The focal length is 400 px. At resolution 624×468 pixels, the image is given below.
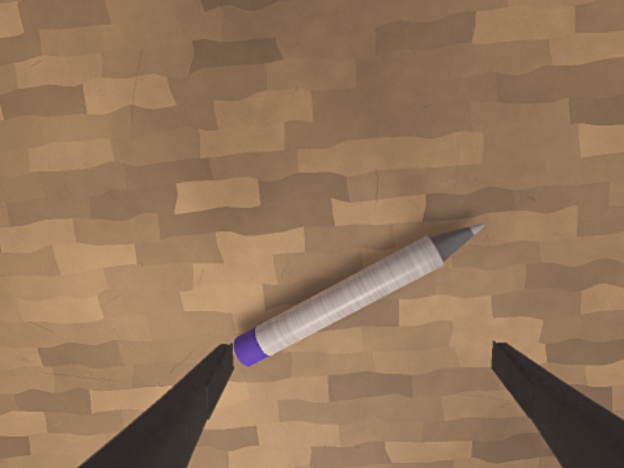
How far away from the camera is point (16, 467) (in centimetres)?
25.6

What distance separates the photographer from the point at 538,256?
0.672ft

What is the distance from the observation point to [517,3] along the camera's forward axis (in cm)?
18.7

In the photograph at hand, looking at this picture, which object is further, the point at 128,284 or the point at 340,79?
the point at 128,284

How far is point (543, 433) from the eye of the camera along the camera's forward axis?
0.122 m

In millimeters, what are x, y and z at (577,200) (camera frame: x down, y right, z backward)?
(-17, 137, -198)

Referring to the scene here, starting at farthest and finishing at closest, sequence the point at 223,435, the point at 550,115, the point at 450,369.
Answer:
the point at 223,435
the point at 450,369
the point at 550,115

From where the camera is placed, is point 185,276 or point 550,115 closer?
point 550,115

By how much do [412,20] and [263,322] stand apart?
0.176 meters

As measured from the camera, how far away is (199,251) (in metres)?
0.223

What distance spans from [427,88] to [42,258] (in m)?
0.230

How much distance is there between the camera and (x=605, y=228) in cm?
19.9

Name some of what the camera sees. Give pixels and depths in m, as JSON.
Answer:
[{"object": "marker", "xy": [349, 294], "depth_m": 0.201}]

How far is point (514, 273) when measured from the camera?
0.680 feet

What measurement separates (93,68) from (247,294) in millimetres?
144

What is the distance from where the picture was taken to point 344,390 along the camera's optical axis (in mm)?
227

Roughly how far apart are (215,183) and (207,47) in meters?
0.069

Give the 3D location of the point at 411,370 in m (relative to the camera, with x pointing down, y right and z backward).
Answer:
(0.077, 0.056, -0.221)
